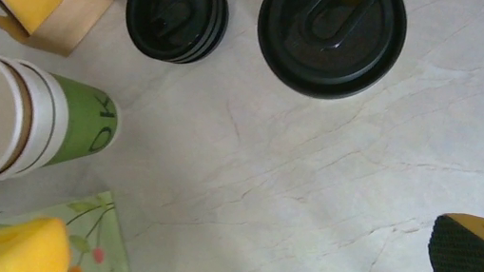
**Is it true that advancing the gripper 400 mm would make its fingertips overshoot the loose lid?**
Yes

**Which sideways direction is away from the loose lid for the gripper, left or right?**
Right

